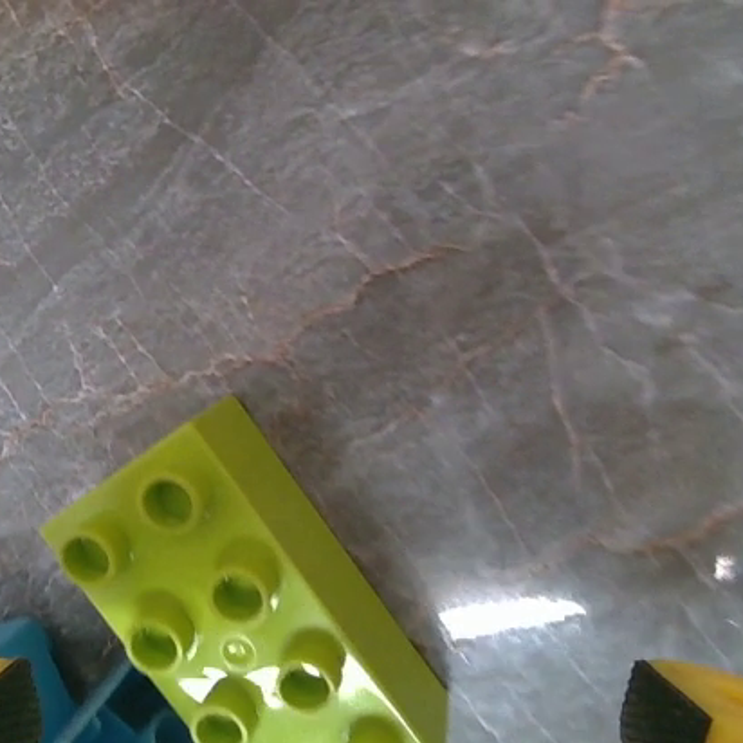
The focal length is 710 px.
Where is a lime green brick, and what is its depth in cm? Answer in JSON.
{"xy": [201, 550], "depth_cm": 10.0}
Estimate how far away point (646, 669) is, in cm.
8.8
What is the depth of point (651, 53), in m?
0.09
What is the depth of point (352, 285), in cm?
10.6
